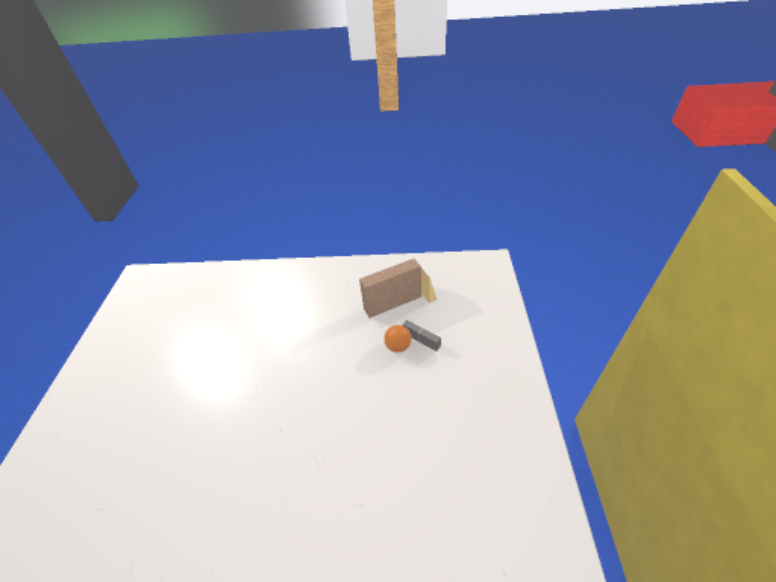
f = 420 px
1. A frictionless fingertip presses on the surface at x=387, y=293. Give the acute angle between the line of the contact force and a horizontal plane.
0°
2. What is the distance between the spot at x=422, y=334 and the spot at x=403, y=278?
9.0 cm
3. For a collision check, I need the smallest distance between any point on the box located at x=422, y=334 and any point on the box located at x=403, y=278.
4.6 cm
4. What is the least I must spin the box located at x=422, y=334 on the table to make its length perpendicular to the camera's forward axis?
37°
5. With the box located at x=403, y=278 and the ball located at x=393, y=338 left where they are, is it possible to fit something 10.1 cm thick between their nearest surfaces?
Nope
